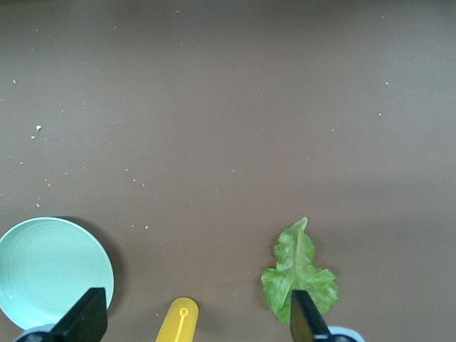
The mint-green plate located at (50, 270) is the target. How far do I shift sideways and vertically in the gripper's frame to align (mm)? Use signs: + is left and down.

+264, +122

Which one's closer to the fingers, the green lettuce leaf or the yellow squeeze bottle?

yellow squeeze bottle

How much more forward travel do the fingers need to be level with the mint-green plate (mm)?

332

